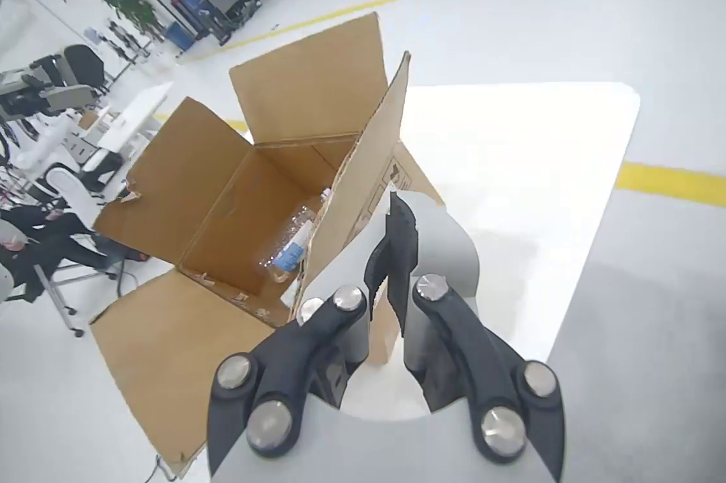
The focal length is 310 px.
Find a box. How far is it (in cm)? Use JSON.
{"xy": [204, 197], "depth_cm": 47.5}
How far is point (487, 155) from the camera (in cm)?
47.1
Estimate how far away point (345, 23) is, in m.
0.298
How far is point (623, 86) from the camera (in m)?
0.413
